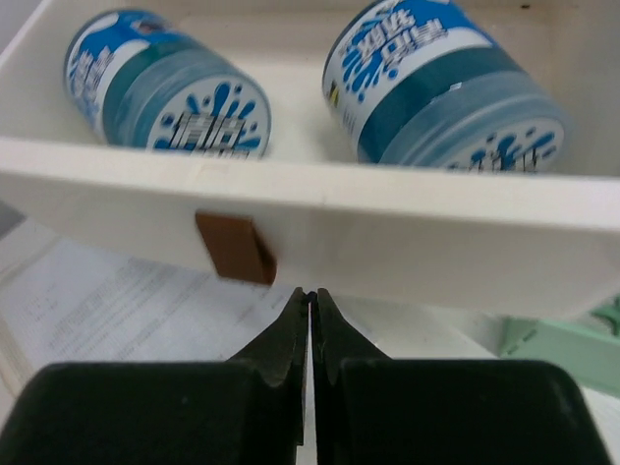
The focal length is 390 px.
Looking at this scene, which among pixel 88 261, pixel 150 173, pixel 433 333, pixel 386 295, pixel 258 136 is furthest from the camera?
pixel 88 261

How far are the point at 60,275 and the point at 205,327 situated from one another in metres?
0.17

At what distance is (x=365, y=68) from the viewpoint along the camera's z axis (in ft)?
0.44

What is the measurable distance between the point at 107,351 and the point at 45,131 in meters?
0.21

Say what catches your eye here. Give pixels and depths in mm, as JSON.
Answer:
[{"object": "brown handle", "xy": [235, 248], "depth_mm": 130}]

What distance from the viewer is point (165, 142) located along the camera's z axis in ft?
0.48

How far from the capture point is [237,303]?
33.0 centimetres

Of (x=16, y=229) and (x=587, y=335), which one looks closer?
(x=587, y=335)

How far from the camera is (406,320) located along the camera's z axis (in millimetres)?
299

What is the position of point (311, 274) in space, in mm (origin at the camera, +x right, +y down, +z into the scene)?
(1, 16, 147)

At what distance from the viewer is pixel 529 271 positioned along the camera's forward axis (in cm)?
10.9

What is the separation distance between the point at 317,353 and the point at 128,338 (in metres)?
0.30

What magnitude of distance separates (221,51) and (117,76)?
0.11 m

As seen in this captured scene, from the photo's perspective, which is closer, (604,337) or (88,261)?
(604,337)

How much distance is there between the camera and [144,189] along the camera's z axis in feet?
0.39

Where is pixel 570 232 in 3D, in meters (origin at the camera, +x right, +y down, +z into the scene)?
(0.060, 0.000, 0.088)

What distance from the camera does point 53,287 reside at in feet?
1.22

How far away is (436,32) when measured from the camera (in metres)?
0.12
